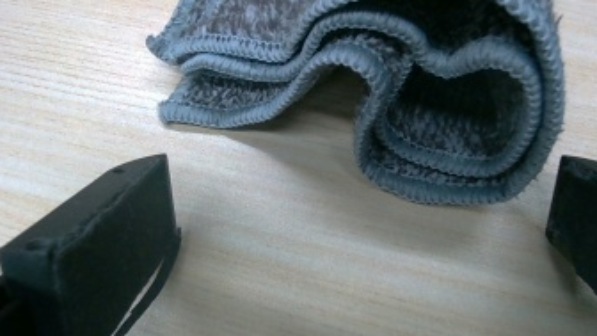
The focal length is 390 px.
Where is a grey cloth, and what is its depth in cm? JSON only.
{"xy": [414, 6], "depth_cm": 6.8}
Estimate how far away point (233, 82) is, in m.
0.107
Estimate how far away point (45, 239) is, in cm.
5.2
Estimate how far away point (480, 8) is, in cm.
6.5
